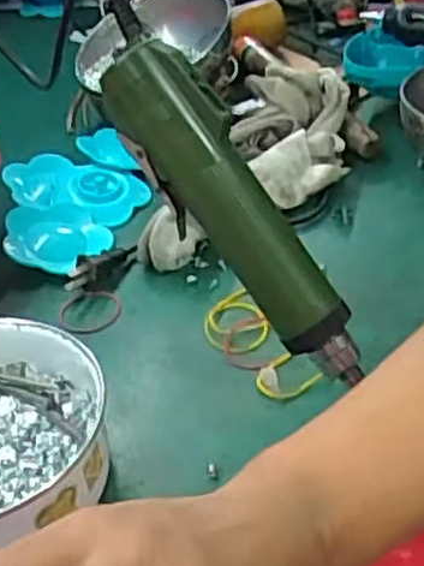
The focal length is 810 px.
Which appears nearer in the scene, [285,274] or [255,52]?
[285,274]

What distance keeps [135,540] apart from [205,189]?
0.229 m

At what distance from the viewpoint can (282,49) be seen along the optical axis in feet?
2.745

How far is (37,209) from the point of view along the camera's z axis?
638 millimetres

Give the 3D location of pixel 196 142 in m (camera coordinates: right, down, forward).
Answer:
(-0.008, -0.073, 0.425)

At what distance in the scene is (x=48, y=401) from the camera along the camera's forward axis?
46.8 cm

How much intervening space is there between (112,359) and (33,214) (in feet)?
0.527

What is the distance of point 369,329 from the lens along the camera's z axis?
0.531m

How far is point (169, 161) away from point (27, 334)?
13.3cm

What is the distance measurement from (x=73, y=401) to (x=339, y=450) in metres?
0.206

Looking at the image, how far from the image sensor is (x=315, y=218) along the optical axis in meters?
0.636

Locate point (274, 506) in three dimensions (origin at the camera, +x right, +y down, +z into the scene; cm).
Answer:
(2.2, 8.0, 28.8)

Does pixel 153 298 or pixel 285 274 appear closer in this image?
pixel 285 274

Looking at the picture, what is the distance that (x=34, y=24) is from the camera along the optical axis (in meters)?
0.988

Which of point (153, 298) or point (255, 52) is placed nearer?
point (153, 298)

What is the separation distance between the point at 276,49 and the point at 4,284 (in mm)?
393

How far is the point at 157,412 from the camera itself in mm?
493

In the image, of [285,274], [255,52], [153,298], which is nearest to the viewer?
[285,274]

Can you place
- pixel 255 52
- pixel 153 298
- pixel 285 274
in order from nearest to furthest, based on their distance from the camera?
pixel 285 274 < pixel 153 298 < pixel 255 52

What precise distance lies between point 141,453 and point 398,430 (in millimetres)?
196

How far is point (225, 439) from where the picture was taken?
47.0cm

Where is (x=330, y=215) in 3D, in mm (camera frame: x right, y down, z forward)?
(93, -52, 635)

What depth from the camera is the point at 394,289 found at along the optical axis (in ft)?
1.881
